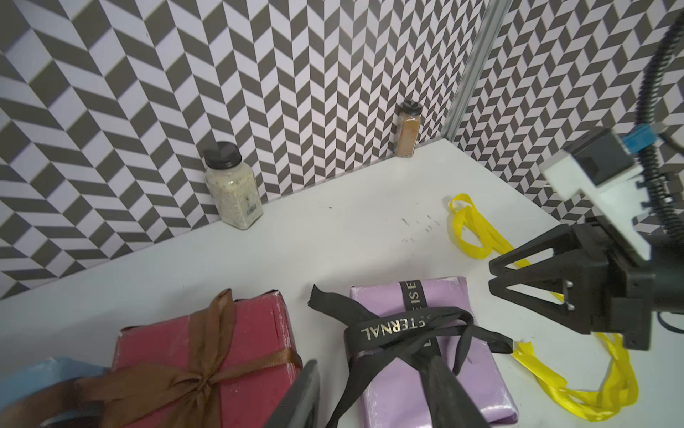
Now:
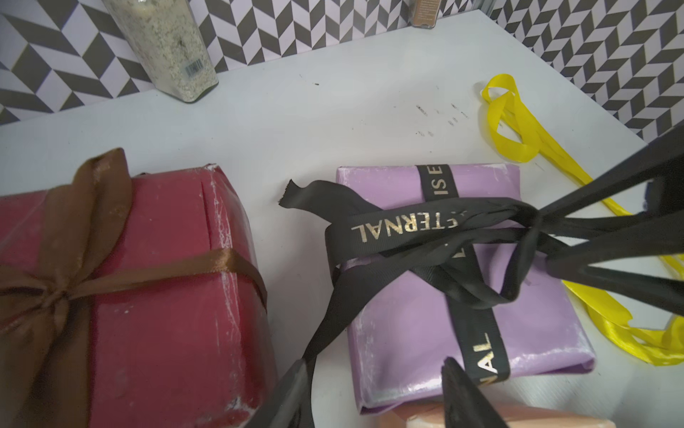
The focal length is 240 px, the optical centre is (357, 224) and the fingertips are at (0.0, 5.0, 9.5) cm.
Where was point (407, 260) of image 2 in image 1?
[395, 351]
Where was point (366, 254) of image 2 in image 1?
[370, 348]
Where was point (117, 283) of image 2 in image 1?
[233, 373]
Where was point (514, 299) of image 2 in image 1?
[457, 374]
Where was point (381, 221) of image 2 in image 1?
[378, 325]
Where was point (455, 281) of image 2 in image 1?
[424, 363]
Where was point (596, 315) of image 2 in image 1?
[542, 381]
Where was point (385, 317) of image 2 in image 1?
[383, 388]
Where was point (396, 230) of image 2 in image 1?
[388, 331]
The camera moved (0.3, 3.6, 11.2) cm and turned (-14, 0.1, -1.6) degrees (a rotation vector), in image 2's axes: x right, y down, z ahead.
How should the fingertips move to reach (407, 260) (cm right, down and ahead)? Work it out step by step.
Match in image 1: (395, 351)
Lens distortion: small, but non-square pixels can throw off triangulation
Estimated depth: about 13.5 cm
Right of the camera = (x - centre x) * depth / focal length = (407 - 357) * 13.5 / 240 = 2.8 cm
Down from the camera = (y - centre y) * depth / focal length = (260 - 224) * 13.5 / 240 = 2.0 cm
Offset = (right, down, depth) - fingertips = (2.8, 2.0, 13.5) - (0.0, 5.0, 9.5) = (2.8, -3.0, 4.0) cm
Is that point where the fingertips would close? no
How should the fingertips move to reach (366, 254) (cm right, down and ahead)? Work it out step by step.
Match in image 1: (370, 348)
Lens distortion: small, but non-square pixels can throw off triangulation
Estimated depth: about 14.1 cm
Right of the camera = (x - centre x) * depth / focal length = (366 - 357) * 14.1 / 240 = 0.5 cm
Down from the camera = (y - centre y) * depth / focal length = (254 - 224) * 14.1 / 240 = 1.8 cm
Offset = (right, down, depth) - fingertips = (0.5, 1.8, 14.1) - (0.0, 5.0, 9.5) = (0.5, -3.2, 4.6) cm
Is that point where the fingertips would close? no
